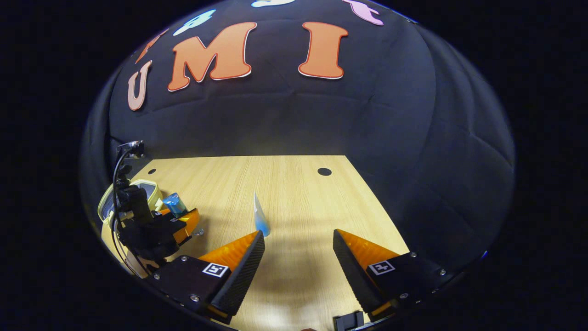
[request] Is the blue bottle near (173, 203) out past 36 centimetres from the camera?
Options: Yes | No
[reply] No
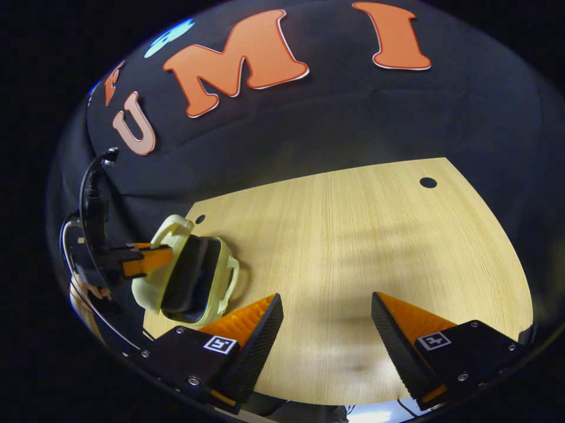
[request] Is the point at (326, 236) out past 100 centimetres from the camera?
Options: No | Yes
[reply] No
